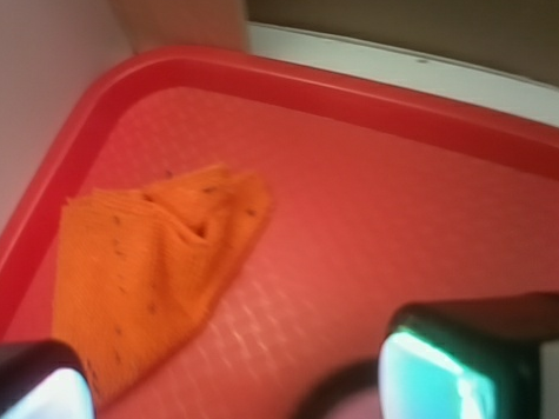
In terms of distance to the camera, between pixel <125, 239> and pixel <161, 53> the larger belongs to pixel <161, 53>.
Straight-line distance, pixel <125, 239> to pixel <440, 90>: 0.176 m.
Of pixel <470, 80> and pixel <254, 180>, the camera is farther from pixel <470, 80>.
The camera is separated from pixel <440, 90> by 0.212 m.
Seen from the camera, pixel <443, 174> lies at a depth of 0.190 m.
